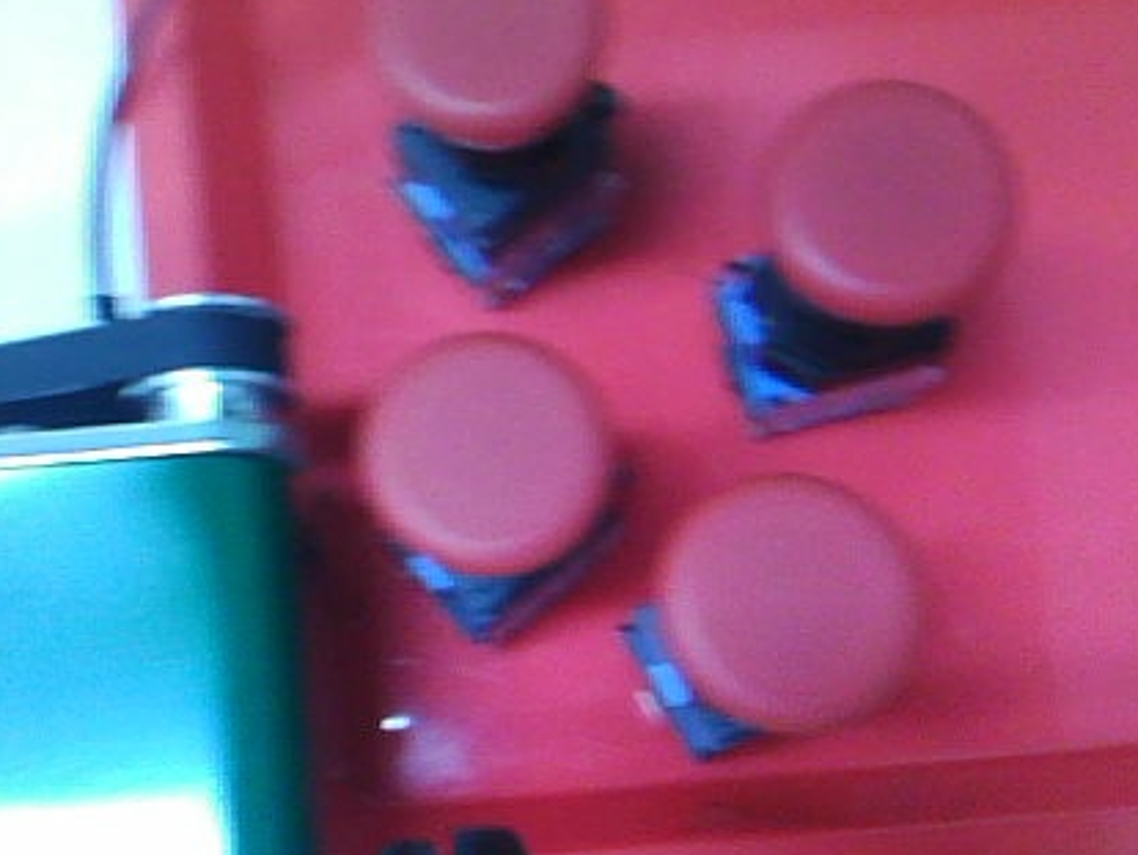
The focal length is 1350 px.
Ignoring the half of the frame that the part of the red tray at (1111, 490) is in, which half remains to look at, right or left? Left
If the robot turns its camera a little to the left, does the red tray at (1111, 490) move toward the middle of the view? No
